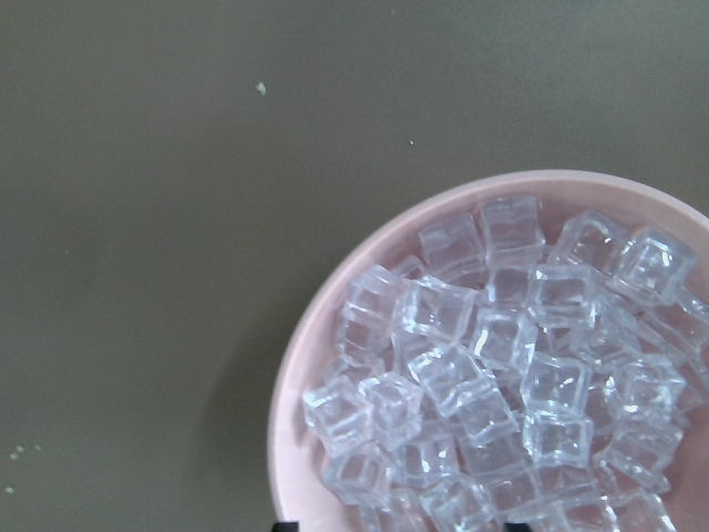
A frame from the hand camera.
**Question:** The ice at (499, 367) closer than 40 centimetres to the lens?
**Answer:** Yep.

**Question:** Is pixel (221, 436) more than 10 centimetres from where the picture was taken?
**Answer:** Yep.

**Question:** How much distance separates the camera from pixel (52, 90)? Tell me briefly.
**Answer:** That's 25.0 centimetres.

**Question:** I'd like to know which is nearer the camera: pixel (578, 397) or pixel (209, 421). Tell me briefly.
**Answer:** Pixel (578, 397) is the nearer one.

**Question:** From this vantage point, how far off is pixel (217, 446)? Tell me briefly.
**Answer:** 27.4 centimetres.

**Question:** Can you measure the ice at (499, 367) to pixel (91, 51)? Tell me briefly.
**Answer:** About 24.0 centimetres.

